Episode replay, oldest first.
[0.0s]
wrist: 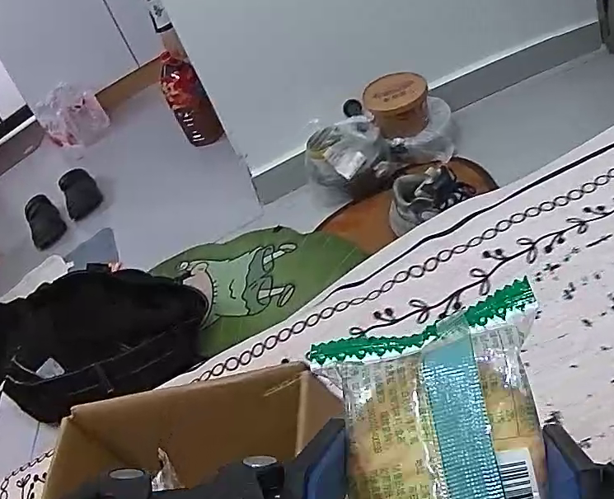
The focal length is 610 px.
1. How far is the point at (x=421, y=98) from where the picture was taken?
About 116.9 cm
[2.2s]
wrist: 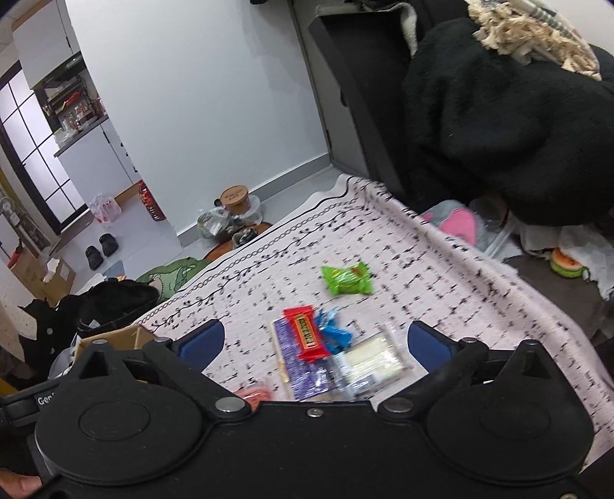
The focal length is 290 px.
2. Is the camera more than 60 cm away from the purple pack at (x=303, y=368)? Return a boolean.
False
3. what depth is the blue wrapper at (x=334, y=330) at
About 30.8 cm
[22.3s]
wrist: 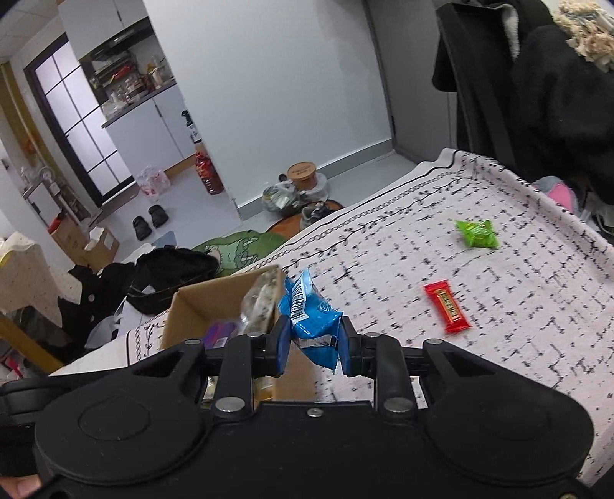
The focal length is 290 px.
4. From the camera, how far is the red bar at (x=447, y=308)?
About 29.4 cm
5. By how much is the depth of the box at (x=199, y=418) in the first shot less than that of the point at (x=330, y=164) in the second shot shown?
124.5 cm
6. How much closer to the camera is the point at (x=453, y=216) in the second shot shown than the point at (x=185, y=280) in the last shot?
67.1 cm
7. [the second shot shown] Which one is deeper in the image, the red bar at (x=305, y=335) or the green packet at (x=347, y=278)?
The green packet
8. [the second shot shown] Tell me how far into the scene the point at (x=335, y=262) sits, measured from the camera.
About 39.7 cm
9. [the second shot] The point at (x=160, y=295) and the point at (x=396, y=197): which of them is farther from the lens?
The point at (x=160, y=295)
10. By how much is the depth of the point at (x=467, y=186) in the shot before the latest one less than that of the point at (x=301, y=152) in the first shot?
99.7 cm
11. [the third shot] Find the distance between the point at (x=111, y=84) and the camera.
About 179.3 cm
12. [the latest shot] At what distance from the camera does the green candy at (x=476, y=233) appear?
About 33.1 cm
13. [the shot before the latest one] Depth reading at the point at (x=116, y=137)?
About 174.4 cm
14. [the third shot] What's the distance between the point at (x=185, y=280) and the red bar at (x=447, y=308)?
About 96.2 cm
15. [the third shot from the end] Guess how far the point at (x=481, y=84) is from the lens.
About 134.7 cm
